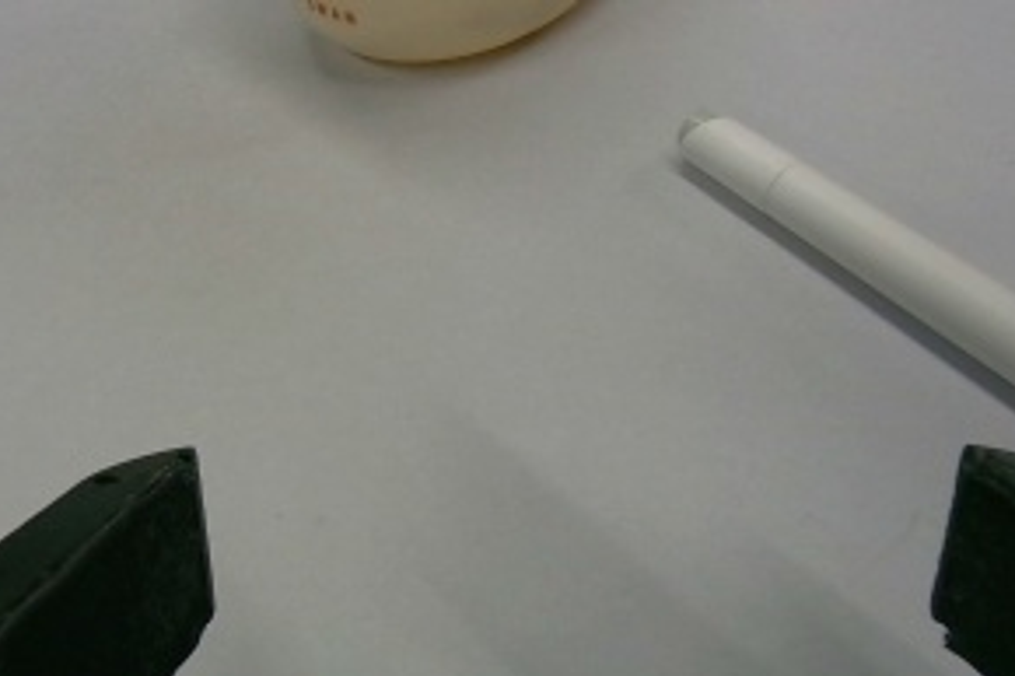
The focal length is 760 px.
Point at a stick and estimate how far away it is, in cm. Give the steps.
Position in the image: (946, 299)
Endpoints: (954, 343), (994, 281)
Span in pixels = √((994 − 954)² + (343 − 281)²) = 74 px
Real span ≈ 1.3 cm
Distance = focal length × real span ÷ span in pixels = 760 × 1.3 ÷ 74 = 13.4 cm
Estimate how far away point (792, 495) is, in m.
0.134
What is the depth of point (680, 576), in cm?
13.1
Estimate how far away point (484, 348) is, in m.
0.162
